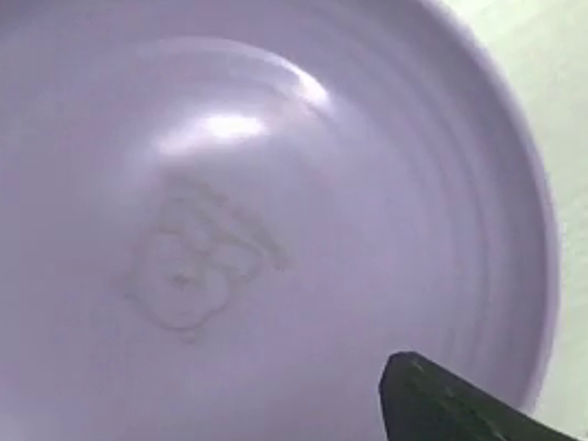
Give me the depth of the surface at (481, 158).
Approximately 26.2cm.

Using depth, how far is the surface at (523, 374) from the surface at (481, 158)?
Approximately 6.6cm.

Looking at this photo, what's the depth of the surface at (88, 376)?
Approximately 27.3cm.

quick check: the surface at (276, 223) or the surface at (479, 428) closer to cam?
The surface at (479, 428).

